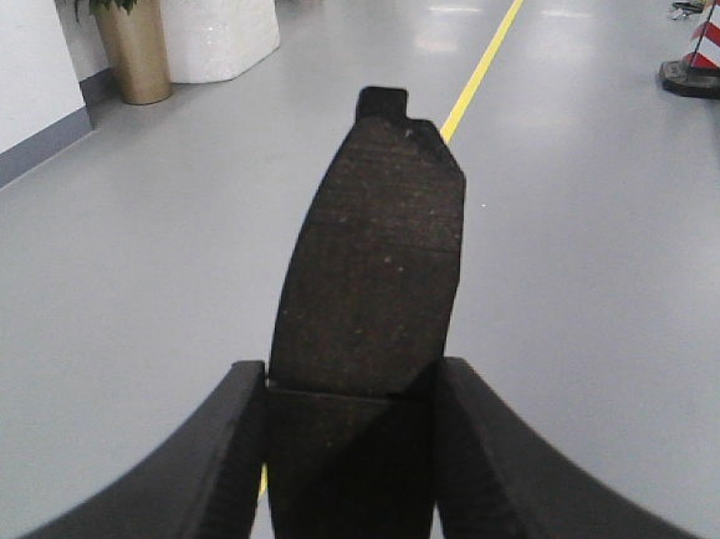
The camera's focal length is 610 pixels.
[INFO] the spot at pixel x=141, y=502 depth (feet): 0.2
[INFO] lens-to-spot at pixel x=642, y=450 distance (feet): 4.3
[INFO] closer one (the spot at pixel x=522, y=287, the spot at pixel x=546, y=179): spot at pixel x=522, y=287
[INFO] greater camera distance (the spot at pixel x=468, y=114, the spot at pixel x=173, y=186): spot at pixel x=468, y=114
